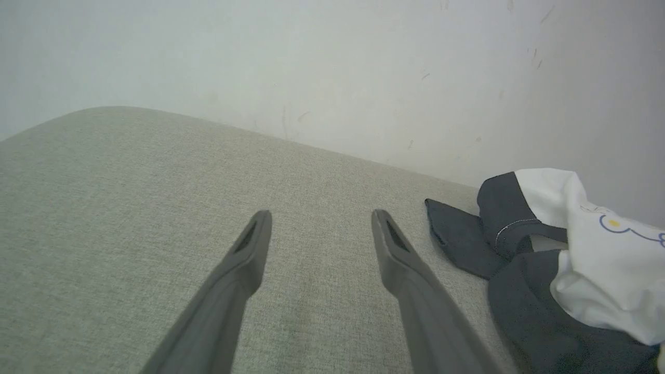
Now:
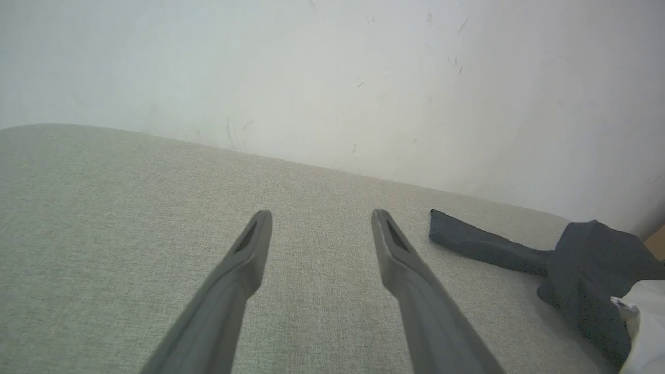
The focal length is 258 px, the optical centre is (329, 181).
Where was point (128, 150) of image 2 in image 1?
[195, 135]
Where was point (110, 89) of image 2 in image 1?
[176, 76]
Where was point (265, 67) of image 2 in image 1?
[326, 57]
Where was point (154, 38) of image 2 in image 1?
[220, 25]
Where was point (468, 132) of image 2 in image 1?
[539, 134]
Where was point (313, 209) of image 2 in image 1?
[377, 207]
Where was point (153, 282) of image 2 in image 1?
hidden
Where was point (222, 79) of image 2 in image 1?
[281, 68]
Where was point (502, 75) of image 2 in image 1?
[586, 71]
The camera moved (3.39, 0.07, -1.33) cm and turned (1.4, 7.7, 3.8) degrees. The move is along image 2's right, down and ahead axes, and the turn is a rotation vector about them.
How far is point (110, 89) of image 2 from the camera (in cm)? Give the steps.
Same point in image 1: (176, 76)
Lens distortion: too large to triangulate
Estimated depth ≈ 44.6 cm
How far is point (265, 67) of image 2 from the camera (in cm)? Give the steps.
Same point in image 1: (326, 57)
Lens distortion: small
With the camera's turn undone = (326, 57) rotated by (-1.4, -7.7, -3.8) degrees = (283, 65)
Parallax in x = 283 - 265 = 18 px
Pixels from centre = 283 - 329 = -46 px
Depth = (focal length · move right - pixels from centre · move ahead) / parallax = (258 · 3.39 - (-46) · (-1.33)) / 18 = (874.62 - 61.18) / 18 = 813.44 / 18 = 45.2 cm
